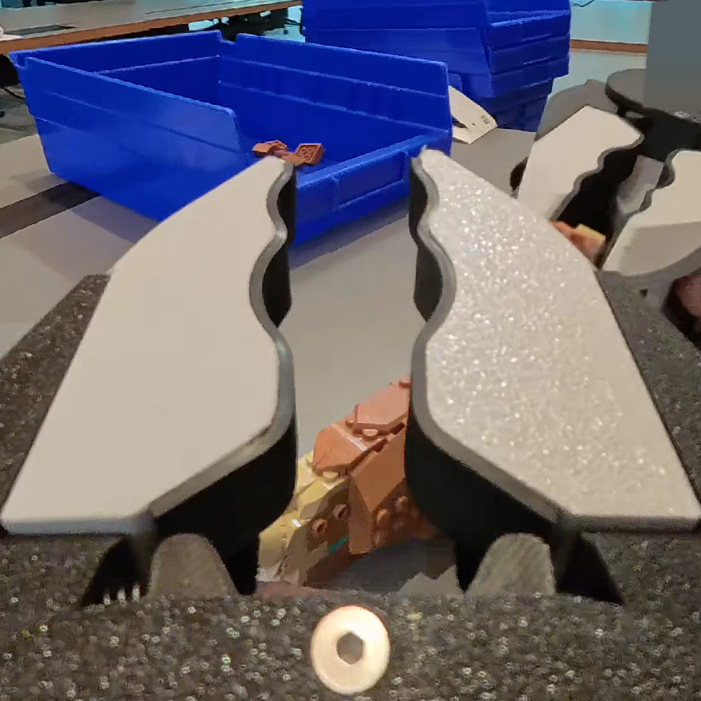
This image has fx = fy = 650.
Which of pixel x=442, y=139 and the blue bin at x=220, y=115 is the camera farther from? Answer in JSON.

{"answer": "pixel x=442, y=139"}

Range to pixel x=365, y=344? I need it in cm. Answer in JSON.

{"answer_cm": 33}

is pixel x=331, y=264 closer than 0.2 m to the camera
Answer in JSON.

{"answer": false}

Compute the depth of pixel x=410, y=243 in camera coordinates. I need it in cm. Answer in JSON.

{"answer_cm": 43}

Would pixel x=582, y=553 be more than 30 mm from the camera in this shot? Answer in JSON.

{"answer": true}

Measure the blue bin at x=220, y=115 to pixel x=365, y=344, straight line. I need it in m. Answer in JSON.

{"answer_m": 0.15}

